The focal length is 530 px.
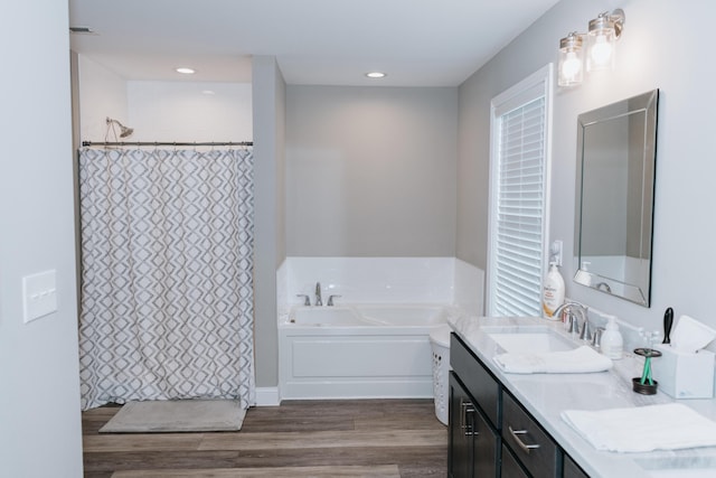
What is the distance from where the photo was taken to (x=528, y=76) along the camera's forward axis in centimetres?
293

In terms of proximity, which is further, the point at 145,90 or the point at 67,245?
the point at 145,90

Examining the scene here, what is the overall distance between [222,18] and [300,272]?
2305 mm

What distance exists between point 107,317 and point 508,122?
10.0 feet

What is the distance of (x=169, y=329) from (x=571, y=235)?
2.79 m

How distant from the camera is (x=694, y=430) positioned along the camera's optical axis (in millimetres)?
1290

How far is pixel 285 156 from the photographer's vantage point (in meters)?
4.50

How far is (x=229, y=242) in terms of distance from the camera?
150 inches

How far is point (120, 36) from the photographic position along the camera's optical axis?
3252 mm

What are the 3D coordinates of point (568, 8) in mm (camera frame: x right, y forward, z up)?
(976, 2467, 1066)

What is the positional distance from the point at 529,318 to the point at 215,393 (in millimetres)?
2403

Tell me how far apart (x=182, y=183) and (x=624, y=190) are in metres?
2.85

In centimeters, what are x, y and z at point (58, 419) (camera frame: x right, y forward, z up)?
(-85, 152, -51)

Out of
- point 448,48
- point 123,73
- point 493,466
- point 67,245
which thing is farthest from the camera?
point 123,73

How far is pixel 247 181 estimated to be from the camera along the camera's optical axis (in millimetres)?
3773

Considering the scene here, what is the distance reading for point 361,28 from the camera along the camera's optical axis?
3037mm

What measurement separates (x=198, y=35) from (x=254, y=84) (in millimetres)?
552

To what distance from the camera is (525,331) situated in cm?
233

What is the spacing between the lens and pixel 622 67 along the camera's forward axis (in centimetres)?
208

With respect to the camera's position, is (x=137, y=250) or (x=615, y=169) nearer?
(x=615, y=169)

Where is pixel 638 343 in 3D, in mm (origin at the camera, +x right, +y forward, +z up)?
(1021, 1941, -379)

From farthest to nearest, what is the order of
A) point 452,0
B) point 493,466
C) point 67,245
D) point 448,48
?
point 448,48, point 452,0, point 493,466, point 67,245

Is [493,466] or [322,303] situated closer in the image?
[493,466]
